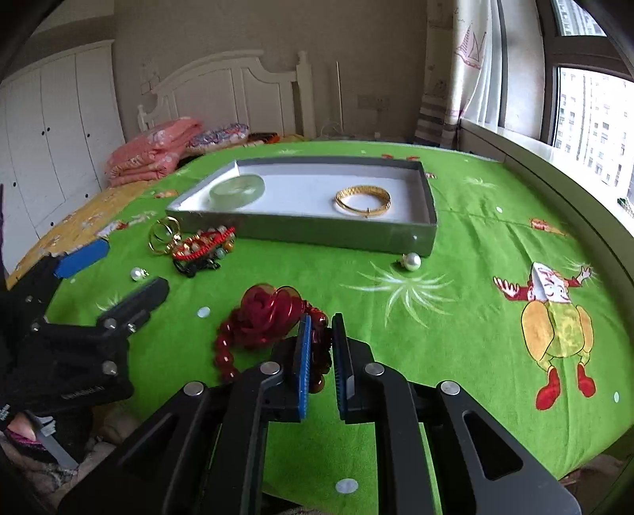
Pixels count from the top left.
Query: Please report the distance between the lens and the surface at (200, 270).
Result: It's about 20.8 centimeters away.
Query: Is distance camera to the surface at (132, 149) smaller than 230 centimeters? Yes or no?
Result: Yes.
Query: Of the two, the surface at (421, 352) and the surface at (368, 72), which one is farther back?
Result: the surface at (368, 72)
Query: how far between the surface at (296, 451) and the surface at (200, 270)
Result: ~17.3 centimeters
